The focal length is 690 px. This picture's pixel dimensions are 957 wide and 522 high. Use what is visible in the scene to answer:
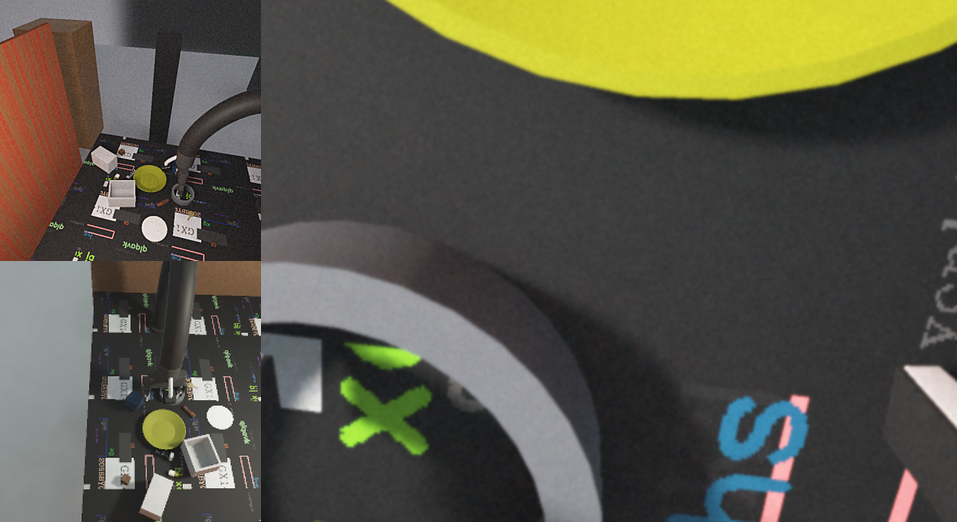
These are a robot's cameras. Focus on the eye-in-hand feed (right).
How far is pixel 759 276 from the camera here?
0.123 metres

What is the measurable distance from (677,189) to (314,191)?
0.204ft

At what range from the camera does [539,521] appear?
0.450 ft

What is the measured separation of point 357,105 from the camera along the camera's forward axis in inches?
4.41

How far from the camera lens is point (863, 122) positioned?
0.115 metres

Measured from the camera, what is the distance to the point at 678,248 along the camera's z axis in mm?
121

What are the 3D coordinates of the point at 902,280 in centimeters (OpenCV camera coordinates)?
(5.2, 0.3, 12.4)

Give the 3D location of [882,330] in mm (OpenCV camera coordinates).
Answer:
(49, 13, 126)

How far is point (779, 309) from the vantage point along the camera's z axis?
0.409ft

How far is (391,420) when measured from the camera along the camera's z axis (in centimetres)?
13.0

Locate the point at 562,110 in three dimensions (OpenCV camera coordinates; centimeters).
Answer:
(-0.8, -2.5, 11.3)

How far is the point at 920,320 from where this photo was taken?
0.126 metres

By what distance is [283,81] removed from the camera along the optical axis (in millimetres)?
110

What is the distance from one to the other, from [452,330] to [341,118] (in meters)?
0.043
